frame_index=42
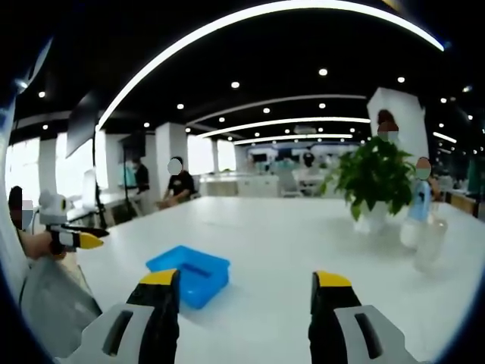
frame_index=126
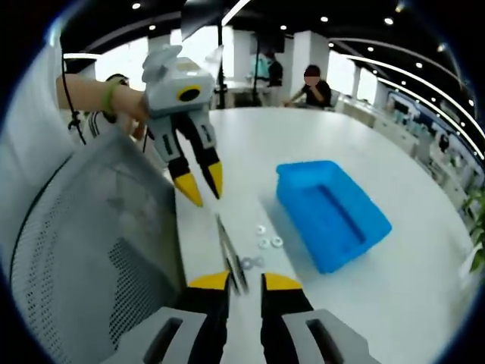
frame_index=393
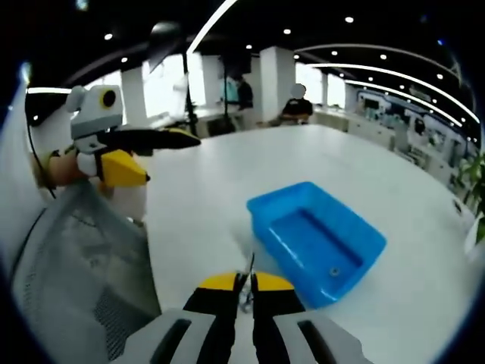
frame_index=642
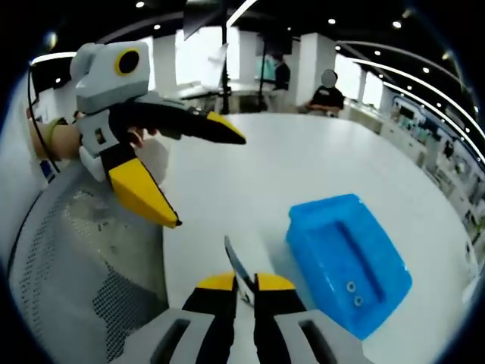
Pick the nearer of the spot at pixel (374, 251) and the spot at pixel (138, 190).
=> spot at pixel (138, 190)
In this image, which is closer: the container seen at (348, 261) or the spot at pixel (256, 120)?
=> container seen at (348, 261)
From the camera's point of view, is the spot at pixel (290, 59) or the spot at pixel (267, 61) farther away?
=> spot at pixel (290, 59)
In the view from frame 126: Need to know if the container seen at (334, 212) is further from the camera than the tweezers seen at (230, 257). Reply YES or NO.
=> YES.
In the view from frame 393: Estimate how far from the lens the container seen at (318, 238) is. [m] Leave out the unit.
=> 0.22
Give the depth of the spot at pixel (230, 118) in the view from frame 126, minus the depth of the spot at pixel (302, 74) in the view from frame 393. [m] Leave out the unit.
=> -3.03
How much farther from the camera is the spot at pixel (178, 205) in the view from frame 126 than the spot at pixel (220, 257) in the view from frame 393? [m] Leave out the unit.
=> 0.04
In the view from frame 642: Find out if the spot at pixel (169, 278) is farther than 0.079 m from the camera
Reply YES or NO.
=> YES.
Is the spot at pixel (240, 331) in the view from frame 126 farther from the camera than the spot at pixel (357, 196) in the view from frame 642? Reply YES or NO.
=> NO.
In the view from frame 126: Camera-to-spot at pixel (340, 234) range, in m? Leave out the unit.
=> 0.21
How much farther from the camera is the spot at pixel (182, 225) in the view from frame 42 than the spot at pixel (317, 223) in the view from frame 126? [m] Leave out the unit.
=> 0.54
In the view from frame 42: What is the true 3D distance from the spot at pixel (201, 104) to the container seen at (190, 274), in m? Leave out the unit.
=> 3.72
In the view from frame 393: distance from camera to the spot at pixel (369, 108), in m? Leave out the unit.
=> 3.06
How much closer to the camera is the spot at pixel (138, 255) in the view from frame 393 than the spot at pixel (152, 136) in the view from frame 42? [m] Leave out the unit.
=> 3.76
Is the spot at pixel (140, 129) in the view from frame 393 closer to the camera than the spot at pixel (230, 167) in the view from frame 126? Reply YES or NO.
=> YES.
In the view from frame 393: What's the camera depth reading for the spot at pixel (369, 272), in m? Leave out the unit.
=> 0.16
